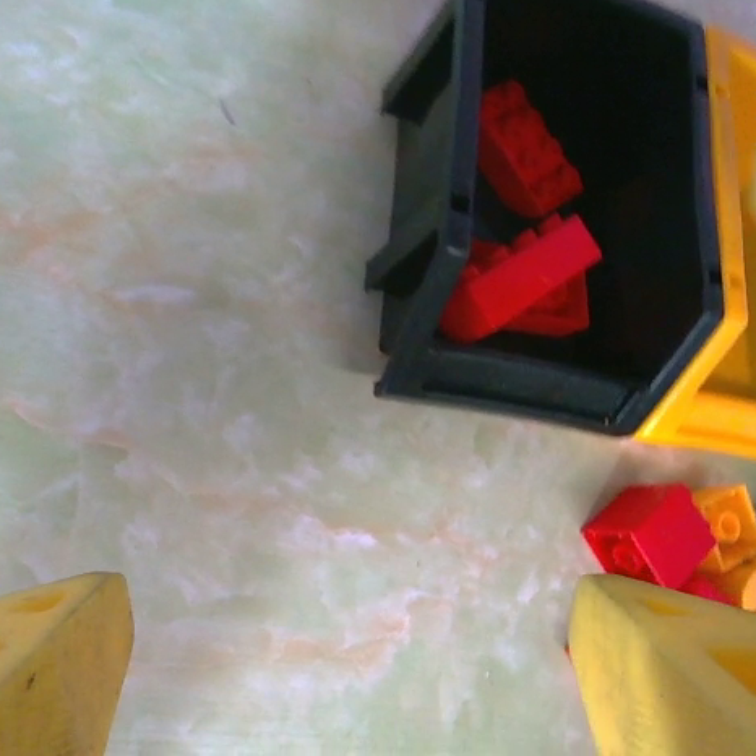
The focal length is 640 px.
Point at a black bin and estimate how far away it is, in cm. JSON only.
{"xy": [610, 65], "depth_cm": 29.4}
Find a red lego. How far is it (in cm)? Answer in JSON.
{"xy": [651, 536], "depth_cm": 26.7}
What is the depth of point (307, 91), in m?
0.292
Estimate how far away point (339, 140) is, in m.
0.292
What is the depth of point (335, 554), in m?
0.250
